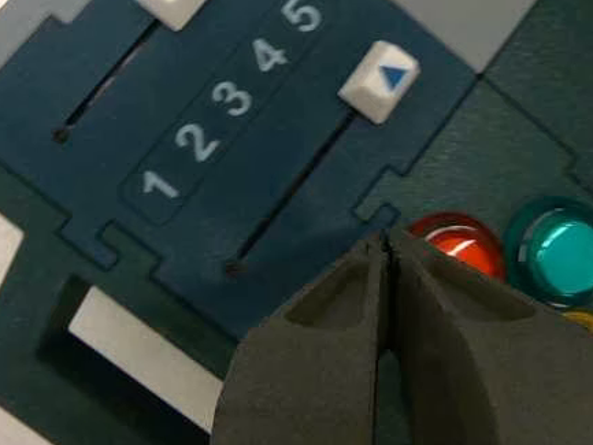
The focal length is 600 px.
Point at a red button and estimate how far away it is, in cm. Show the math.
Pixel: (460, 237)
Endpoints: (426, 217), (502, 259)
Size in the image = sqrt((502 - 426)^2 + (259 - 217)^2) = 87 px
True size ≈ 2.4 cm
Depth = focal length * true size / size in the image = 600 * 2.4 / 87 = 16.6 cm
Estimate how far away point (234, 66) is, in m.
0.16
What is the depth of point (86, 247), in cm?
15.1
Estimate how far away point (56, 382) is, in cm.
14.9
